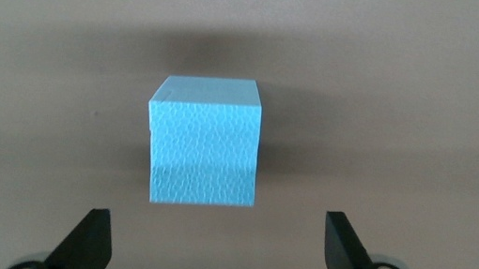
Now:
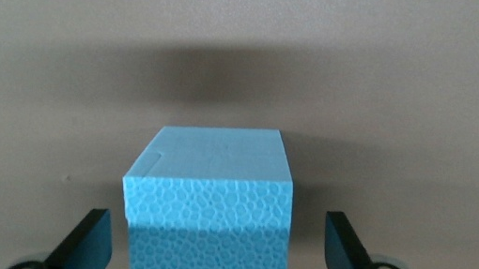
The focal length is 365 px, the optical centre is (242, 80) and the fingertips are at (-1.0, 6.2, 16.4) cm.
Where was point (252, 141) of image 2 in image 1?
[235, 86]
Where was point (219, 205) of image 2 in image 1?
[212, 121]
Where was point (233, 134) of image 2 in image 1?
[221, 81]
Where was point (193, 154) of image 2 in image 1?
[194, 91]
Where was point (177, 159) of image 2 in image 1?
[183, 93]
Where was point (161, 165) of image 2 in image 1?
[172, 96]
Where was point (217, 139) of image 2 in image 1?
[210, 83]
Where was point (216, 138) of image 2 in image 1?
[209, 83]
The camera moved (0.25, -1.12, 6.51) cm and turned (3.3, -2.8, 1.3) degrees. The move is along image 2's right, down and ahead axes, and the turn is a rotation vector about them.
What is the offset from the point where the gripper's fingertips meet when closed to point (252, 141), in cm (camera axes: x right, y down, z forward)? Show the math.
In image 1: (235, 86)
Lens distortion: small
Corrected for the turn = (235, 86) rotated by (-3.3, 2.8, -1.3) degrees = (253, 107)
Disparity in y = 107 - 141 = -34 px
Pixels from centre = 107 - 80 = 27 px
Depth = (focal length · move down - pixels from centre · move ahead) / disparity = (365 · (-1.12) - 27 · 6.51) / (-34) = (-408.8 - 175.77) / (-34) = -584.57 / (-34) = 17.2 cm
Right of the camera = (x - centre x) · depth / focal length = (252 - 242) · 17.2 / 365 = 0.5 cm
Down from the camera = (y - centre y) · depth / focal length = (141 - 80) · 17.2 / 365 = 2.9 cm
From the fingertips = (right, down, depth) - fingertips = (0.5, 2.9, 17.2) - (-1.0, 6.2, 16.4) = (1.5, -3.3, 0.8) cm
Between the fingers? no
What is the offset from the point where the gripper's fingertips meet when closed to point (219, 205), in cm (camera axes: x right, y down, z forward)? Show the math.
In image 1: (212, 121)
Lens distortion: small
Corrected for the turn = (212, 121) rotated by (-3.3, 2.8, -1.3) degrees = (231, 143)
Disparity in y = 143 - 205 = -62 px
Pixels from centre = 143 - 80 = 63 px
Depth = (focal length · move down - pixels from centre · move ahead) / disparity = (365 · (-1.12) - 63 · 6.51) / (-62) = (-408.8 - 410.13) / (-62) = -818.93 / (-62) = 13.2 cm
Right of the camera = (x - centre x) · depth / focal length = (219 - 242) · 13.2 / 365 = -0.8 cm
Down from the camera = (y - centre y) · depth / focal length = (205 - 80) · 13.2 / 365 = 4.5 cm
From the fingertips = (right, down, depth) - fingertips = (-0.8, 4.5, 13.2) - (-1.0, 6.2, 16.4) = (0.2, -1.7, -3.2) cm
Between the fingers? no
